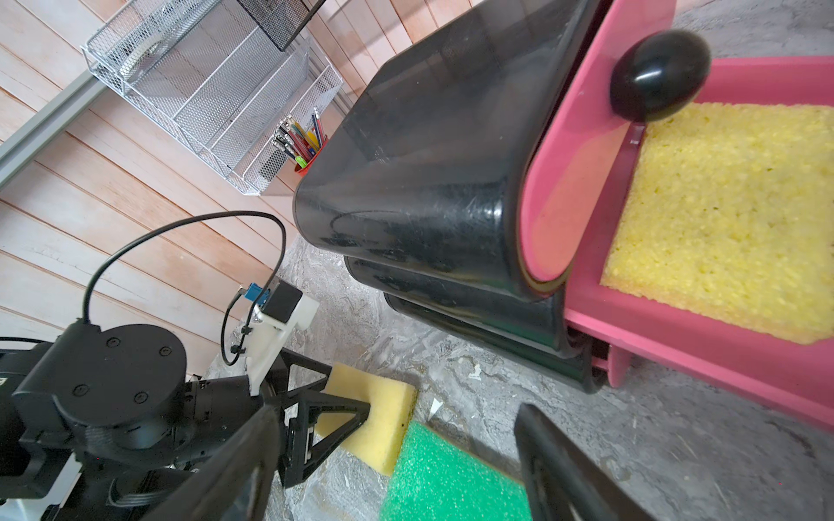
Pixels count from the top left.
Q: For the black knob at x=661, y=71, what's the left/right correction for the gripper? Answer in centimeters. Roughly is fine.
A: Right: 10 centimetres.
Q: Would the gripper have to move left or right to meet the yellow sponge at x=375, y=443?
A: Left.
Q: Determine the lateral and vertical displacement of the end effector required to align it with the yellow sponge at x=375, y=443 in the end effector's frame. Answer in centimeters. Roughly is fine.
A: Left: 2 centimetres, down: 17 centimetres.
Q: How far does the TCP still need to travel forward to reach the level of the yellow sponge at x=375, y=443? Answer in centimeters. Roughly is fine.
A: 10 centimetres.
